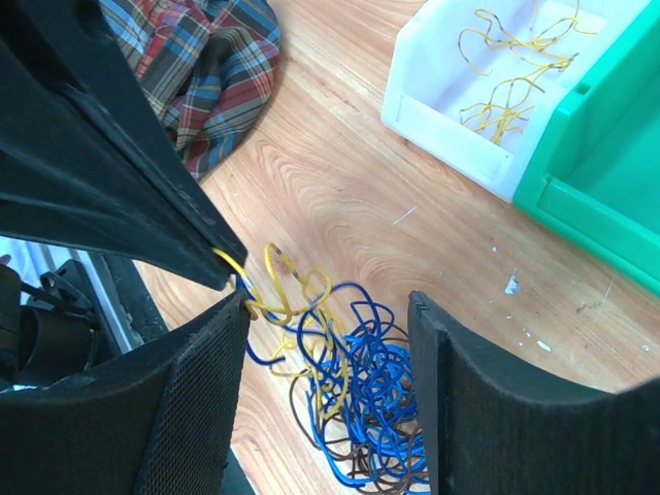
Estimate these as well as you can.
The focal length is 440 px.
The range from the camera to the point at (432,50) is 31.2 cm.
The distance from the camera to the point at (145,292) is 42.8 cm.
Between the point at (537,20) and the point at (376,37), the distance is 14.0 cm.
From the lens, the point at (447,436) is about 9.2 cm away.
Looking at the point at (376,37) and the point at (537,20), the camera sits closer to the point at (537,20).
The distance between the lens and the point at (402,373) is 28.2 cm.
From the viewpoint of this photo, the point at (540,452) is 5.3 cm away.
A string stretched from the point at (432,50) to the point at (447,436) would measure 28.9 cm.
